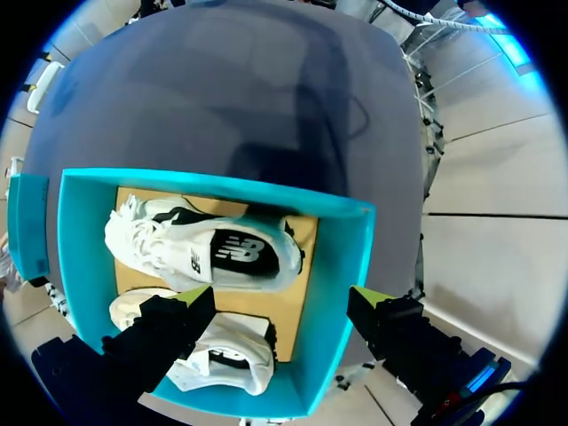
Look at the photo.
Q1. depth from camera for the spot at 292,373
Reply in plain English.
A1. Around 249 millimeters.

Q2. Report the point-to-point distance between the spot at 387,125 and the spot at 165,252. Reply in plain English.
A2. Best guess: 426 millimeters.

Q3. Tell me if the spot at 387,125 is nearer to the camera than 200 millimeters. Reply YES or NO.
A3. NO

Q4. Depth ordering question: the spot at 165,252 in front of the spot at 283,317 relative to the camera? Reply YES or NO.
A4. YES

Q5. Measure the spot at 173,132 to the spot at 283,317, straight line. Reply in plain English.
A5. roughly 360 millimeters

